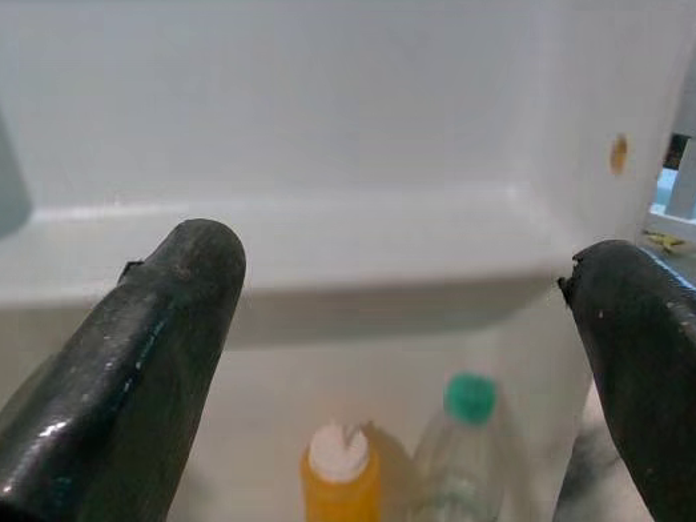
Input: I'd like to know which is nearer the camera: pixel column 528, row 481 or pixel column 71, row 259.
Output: Pixel column 71, row 259.
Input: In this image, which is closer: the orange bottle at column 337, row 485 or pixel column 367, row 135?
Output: Pixel column 367, row 135.
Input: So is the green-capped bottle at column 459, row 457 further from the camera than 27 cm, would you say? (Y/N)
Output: Y.
